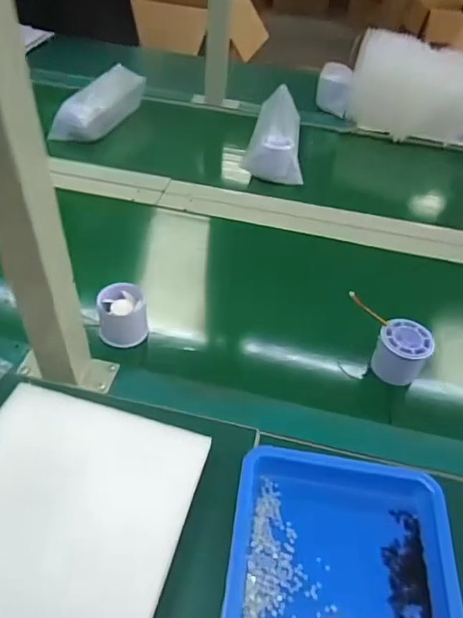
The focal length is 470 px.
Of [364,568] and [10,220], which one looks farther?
[364,568]

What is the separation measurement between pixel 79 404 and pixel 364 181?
0.906 meters

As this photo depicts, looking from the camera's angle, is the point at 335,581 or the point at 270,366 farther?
the point at 270,366

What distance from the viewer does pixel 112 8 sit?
1.324 meters

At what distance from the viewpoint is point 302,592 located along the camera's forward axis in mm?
368

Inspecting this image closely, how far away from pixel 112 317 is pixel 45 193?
0.199 metres

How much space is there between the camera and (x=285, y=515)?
406 mm

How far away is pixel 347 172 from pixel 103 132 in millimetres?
561

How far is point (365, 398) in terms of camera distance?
0.528 metres

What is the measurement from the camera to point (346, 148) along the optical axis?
3.500 ft

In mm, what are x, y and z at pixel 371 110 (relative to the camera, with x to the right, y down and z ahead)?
(291, -411, 981)

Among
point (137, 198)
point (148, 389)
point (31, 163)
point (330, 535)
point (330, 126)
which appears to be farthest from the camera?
point (330, 126)

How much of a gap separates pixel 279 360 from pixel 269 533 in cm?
21.8

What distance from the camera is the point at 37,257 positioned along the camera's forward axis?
0.360 meters

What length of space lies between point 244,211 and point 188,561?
54.6cm

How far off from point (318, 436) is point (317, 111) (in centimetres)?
76.3

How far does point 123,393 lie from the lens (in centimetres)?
56.0

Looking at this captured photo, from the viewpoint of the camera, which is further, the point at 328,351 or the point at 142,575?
the point at 328,351

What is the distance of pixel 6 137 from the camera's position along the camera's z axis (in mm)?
292

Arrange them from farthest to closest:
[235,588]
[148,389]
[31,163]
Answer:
[148,389]
[235,588]
[31,163]

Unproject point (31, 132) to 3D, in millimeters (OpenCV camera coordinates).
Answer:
(-131, -115, 310)

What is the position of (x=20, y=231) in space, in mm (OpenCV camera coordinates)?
(-153, -56, 343)

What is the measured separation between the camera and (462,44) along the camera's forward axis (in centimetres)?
116.5
